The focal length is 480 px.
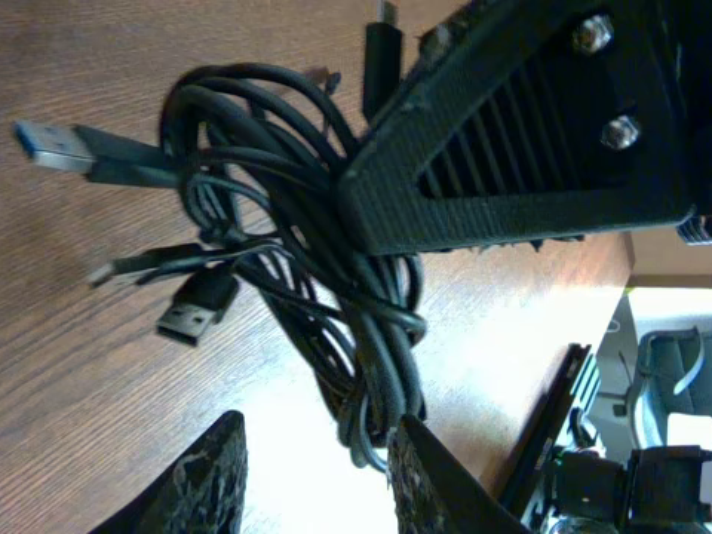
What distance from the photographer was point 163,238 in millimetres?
225

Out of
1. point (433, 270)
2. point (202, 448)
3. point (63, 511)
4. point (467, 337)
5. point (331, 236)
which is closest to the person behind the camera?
point (202, 448)

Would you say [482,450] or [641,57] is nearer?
[641,57]

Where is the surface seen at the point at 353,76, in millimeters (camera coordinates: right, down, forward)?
(-2, -132, 335)

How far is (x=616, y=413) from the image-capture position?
228.7 cm

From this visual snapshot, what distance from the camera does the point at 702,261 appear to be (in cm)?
79.7

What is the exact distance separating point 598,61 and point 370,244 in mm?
62

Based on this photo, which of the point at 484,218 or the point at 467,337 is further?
the point at 467,337

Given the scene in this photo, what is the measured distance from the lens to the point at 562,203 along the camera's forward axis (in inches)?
4.17

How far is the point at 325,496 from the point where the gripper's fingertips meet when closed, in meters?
0.230

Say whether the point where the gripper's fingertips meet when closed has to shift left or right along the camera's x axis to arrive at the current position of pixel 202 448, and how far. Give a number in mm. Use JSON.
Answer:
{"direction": "left", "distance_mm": 18}

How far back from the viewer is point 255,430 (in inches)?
10.26

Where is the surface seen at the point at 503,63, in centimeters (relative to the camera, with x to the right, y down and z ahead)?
(2.9, -4.0, 9.6)

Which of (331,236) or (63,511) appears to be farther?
(63,511)

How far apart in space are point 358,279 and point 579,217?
5.0 cm

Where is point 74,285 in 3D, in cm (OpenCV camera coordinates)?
(-11.8, 0.8, 19.5)

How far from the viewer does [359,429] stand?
12.2 centimetres

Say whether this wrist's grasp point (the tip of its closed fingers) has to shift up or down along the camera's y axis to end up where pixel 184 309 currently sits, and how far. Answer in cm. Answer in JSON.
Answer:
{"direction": "up", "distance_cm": 2.3}

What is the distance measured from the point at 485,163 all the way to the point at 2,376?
188 mm

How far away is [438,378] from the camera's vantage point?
0.396m

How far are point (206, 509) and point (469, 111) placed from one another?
8.2 cm

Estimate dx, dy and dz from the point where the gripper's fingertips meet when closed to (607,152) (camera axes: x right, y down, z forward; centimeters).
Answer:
(6.1, -5.9, 1.3)

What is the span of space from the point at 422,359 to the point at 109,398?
9.39 inches

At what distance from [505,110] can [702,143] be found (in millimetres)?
46

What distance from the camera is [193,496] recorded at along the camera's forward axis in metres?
0.061

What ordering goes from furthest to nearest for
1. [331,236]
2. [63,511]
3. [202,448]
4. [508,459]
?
[508,459]
[63,511]
[331,236]
[202,448]

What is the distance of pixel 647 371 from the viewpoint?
2.287 m
